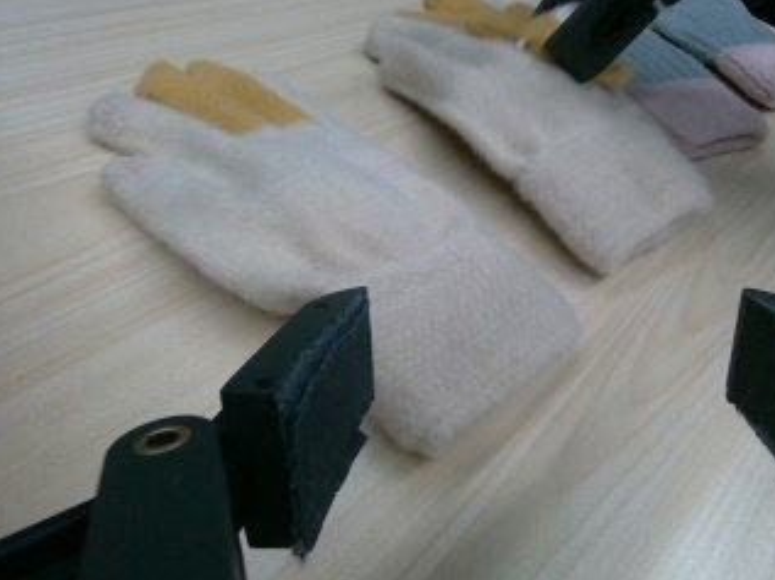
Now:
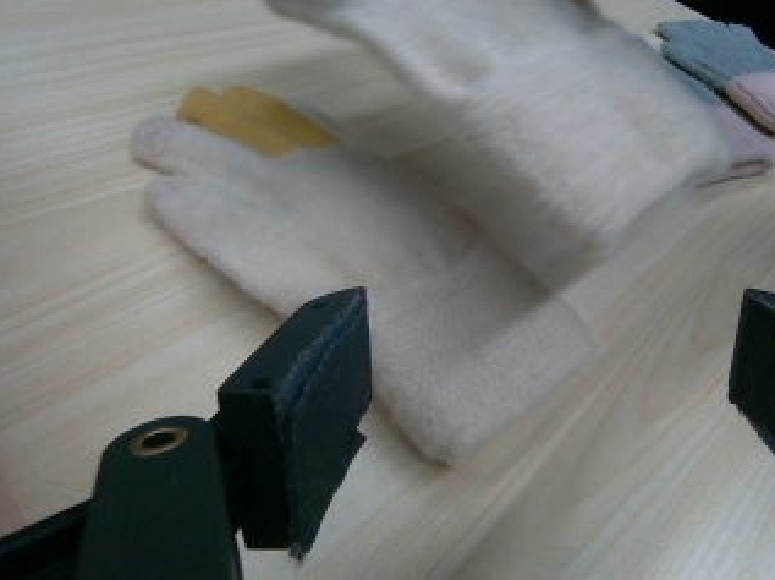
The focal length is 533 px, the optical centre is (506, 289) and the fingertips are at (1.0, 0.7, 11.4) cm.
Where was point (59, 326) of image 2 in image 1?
[10, 318]
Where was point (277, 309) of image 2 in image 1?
[242, 295]
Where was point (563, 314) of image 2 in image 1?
[547, 295]
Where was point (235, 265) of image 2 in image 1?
[197, 250]
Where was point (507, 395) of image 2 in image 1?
[487, 381]
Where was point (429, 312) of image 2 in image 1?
[404, 295]
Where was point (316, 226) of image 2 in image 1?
[284, 207]
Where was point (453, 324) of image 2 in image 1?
[430, 308]
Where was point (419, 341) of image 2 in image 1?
[394, 326]
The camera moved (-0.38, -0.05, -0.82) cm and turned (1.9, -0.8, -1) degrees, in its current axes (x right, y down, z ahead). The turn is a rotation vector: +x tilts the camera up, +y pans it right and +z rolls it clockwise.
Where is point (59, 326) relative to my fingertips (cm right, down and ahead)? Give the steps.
Match in image 1: (10, 318)
Lens distortion: small
Without the rotation = (10, 318) rotated by (-1.9, 0.8, 1) degrees = (22, 327)
Disparity in x = 22 − 59 = -37 px
Pixels from centre = 22 − 506 = -484 px
Depth = (focal length × move right − pixels from centre × move ahead) ÷ disparity = (533 × (-0.38) − (-484) × (-0.82)) ÷ (-37) = (-202.54 − 396.88) ÷ (-37) = -599.42 ÷ (-37) = 16.2 cm
Right of the camera = (x − centre x) × depth ÷ focal length = (59 − 506) × 16.2 ÷ 533 = -13.6 cm
Down from the camera = (y − centre y) × depth ÷ focal length = (326 − 289) × 16.2 ÷ 533 = 1.1 cm
Offset = (right, down, depth) − fingertips = (-13.6, 1.1, 16.2) − (1.0, 0.7, 11.4) = (-14.6, 0.4, 4.8) cm
Between the fingers? no
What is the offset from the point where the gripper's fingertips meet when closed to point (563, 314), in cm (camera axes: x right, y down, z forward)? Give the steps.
Match in image 1: (547, 295)
Lens distortion: small
Without the rotation = (547, 295) rotated by (-1.9, 0.8, 1) degrees = (554, 313)
Disparity in x = 554 − 563 = -9 px, too small to triangulate
Depth by eye ≈ 18.6 cm
Right of the camera = (x − centre x) × depth ÷ focal length = (563 − 506) × 18.6 ÷ 533 = 2.0 cm
Down from the camera = (y − centre y) × depth ÷ focal length = (314 − 289) × 18.6 ÷ 533 = 0.9 cm
Offset = (right, down, depth) − fingertips = (2.0, 0.9, 18.6) − (1.0, 0.7, 11.4) = (1.0, 0.2, 7.2) cm
Between the fingers? no
